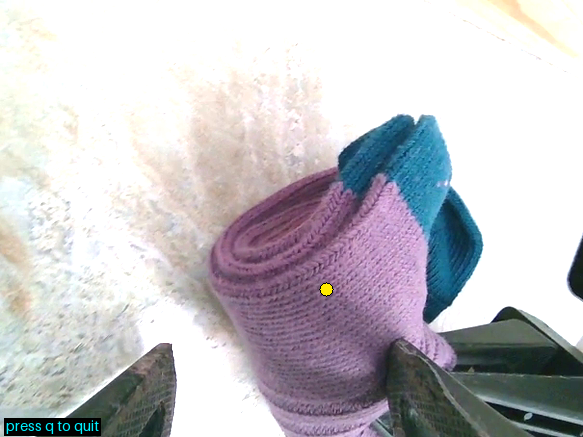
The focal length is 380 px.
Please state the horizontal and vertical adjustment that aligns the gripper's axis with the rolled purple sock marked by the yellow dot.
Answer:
Right: 0.4 in / up: 0.9 in
